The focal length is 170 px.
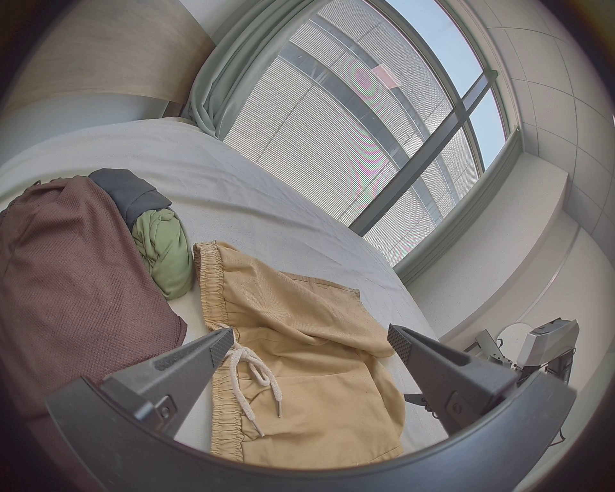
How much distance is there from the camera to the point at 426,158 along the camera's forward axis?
1.109 metres

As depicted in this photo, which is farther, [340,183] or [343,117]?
[340,183]

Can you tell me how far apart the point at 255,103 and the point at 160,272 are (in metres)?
1.161

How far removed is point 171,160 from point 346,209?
1.302m

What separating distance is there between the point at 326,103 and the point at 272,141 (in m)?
0.453

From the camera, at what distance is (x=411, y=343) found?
6.5 cm

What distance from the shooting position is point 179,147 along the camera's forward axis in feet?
1.449

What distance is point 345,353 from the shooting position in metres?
0.261

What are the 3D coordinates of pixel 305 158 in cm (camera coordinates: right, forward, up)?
(-0.5, 111.1, 63.0)

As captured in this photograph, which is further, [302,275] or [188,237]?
[302,275]

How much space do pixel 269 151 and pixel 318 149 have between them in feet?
1.132

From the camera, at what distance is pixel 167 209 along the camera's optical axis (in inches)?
8.16

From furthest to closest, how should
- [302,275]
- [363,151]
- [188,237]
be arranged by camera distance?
[363,151] > [302,275] > [188,237]

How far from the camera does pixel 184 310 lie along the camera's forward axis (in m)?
0.173

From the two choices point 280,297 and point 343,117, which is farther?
point 343,117

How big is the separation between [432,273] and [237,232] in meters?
2.190

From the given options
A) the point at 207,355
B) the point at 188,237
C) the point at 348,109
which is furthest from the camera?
the point at 348,109

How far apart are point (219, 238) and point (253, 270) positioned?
0.140 m

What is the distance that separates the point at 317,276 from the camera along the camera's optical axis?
0.442 meters

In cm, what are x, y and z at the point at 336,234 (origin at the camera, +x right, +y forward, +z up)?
(16.5, 90.9, 6.3)

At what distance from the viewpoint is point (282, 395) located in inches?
6.10

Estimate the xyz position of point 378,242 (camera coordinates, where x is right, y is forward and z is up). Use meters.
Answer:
(0.712, 1.567, 0.027)

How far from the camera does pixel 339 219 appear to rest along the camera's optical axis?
146.9cm
